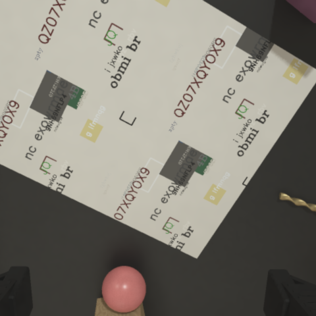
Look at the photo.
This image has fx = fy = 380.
The hand is nearer to either the sheet of paper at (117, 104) or the drill bit, and that one is the sheet of paper.
The ball lies to the gripper's left.
In the pointing direction, the distance still to close between the jaws and the ball is 20 centimetres.
